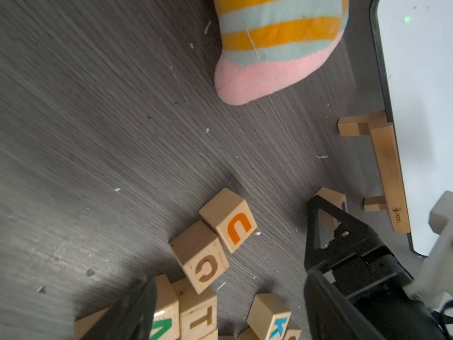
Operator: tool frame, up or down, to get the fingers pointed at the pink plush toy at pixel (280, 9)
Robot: up
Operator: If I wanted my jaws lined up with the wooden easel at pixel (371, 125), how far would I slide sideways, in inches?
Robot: right: 5.9in
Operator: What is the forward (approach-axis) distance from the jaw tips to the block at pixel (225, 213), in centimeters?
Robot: 6.5cm
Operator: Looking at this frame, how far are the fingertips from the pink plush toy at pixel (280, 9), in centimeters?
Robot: 12.1cm
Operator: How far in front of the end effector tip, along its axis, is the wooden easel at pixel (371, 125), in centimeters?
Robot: 15.6cm
